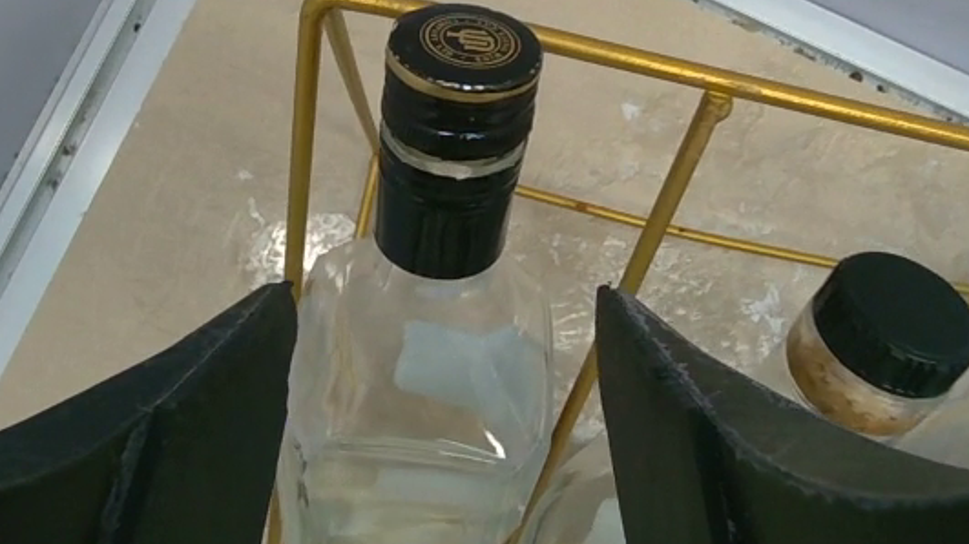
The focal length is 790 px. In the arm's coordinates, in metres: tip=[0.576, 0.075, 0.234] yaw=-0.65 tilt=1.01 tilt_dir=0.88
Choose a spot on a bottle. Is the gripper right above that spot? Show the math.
Bottle: pixel (449, 201)
Where the gripper would land: (442, 298)
Offset right in the picture ≈ 0.000 m
Offset up in the picture ≈ 0.018 m
Picture right, in the arm's axes = (cos(yaw), sin(yaw)) = (cos(-0.65), sin(-0.65)) = (0.796, -0.605)
Picture up, in the arm's axes = (-sin(yaw), cos(yaw)) = (0.605, 0.796)
Move = offset right * picture right + offset up * picture up = 0.000 * (0.796, -0.605) + 0.018 * (0.605, 0.796) = (0.011, 0.014) m
Target = tip + move = (0.576, 0.075) + (0.011, 0.014) = (0.587, 0.089) m
Distance to move = sqrt(0.011^2 + 0.014^2) = 0.018 m
Lined up (within 0.02 m)? 0.018 < 0.02, so yes
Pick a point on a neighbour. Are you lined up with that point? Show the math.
Neighbour: pixel (896, 322)
Where the gripper would land: (442, 298)
Offset right in the picture ≈ 0.082 m
Offset up in the picture ≈ -0.004 m
Picture right, in the arm's axes = (cos(yaw), sin(yaw)) = (cos(-0.65), sin(-0.65)) = (0.796, -0.605)
Picture up, in the arm's axes = (-sin(yaw), cos(yaw)) = (0.605, 0.796)
Move = offset right * picture right + offset up * picture up = 0.082 * (0.796, -0.605) + (-0.004) * (0.605, 0.796) = (0.063, -0.053) m
Target = tip + move = (0.576, 0.075) + (0.063, -0.053) = (0.639, 0.022) m
Distance to move = sqrt(0.063^2 + (-0.053)^2) = 0.082 m
Lined up (within 0.02 m)? 0.082 >= 0.02, so no
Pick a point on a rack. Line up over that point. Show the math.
Rack: pixel (869, 117)
Where the gripper would land: (442, 298)
Offset right in the picture ≈ 0.086 m
Offset up in the picture ≈ 0.037 m
Picture right, in the arm's axes = (cos(yaw), sin(yaw)) = (cos(-0.65), sin(-0.65)) = (0.796, -0.605)
Picture up, in the arm's axes = (-sin(yaw), cos(yaw)) = (0.605, 0.796)
Move = offset right * picture right + offset up * picture up = 0.086 * (0.796, -0.605) + 0.037 * (0.605, 0.796) = (0.091, -0.023) m
Target = tip + move = (0.576, 0.075) + (0.091, -0.023) = (0.667, 0.052) m
Distance to move = sqrt(0.091^2 + (-0.023)^2) = 0.094 m
Lined up before the move (within 0.02 m)? 0.094 >= 0.02, so no
